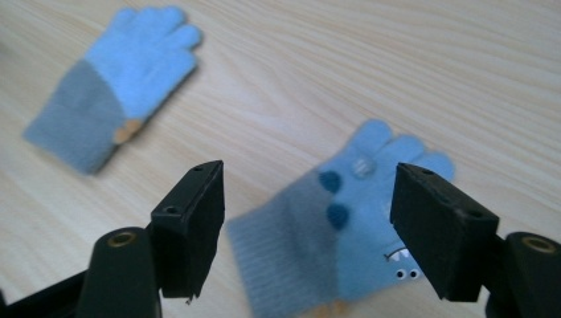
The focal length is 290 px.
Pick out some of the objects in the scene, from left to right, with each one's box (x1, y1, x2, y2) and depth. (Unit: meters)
1. blue gray glove: [24, 7, 200, 174]; 0.198 m
2. blue gray glove: [228, 121, 454, 318]; 0.150 m

